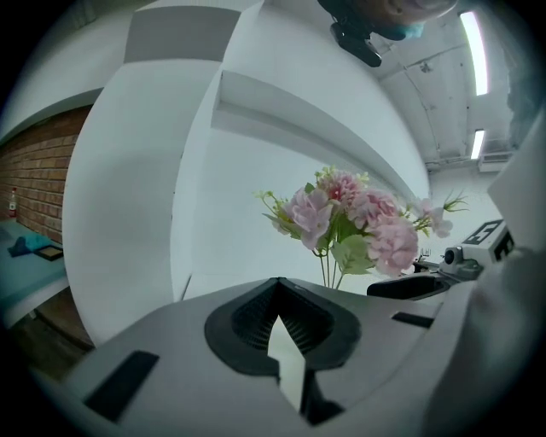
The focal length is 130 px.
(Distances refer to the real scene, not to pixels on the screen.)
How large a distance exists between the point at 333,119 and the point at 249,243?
64.0 cm

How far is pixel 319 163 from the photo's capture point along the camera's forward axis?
1.970 ft

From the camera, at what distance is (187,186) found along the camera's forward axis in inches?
12.40

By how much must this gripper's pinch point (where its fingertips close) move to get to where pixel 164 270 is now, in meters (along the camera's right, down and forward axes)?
(-0.258, 0.069, 0.118)

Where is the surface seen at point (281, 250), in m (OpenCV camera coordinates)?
(0.029, 0.142, 0.537)

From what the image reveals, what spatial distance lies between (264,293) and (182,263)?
362mm

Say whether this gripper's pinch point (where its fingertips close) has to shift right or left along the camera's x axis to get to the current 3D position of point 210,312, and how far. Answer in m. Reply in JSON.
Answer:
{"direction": "left", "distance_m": 0.043}

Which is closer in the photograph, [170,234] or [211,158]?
[170,234]

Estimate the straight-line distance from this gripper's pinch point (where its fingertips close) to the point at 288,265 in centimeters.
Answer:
47.8

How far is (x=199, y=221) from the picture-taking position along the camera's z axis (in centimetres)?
41.6

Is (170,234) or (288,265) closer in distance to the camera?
(170,234)

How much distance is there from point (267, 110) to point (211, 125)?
0.813ft

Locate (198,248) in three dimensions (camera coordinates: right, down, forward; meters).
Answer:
(-0.273, 0.114, 0.418)

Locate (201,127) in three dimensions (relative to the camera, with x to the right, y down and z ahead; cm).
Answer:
(-22.3, -27.6, 31.8)

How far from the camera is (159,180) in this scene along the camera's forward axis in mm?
222

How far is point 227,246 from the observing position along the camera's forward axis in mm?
456

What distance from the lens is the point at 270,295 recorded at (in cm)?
9.2

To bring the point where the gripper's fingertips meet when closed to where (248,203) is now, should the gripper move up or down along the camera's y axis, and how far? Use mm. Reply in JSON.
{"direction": "up", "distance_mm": 105}

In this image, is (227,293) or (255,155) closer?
(227,293)

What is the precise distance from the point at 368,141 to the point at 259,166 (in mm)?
600

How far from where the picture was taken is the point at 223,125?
0.427 m

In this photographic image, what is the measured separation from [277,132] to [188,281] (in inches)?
27.25

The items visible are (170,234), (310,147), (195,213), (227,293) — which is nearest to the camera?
(227,293)

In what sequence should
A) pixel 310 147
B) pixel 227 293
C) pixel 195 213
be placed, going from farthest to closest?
pixel 310 147, pixel 195 213, pixel 227 293

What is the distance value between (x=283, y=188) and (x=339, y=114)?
0.423 metres

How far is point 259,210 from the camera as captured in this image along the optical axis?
496mm

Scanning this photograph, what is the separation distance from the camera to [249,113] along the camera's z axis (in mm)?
461
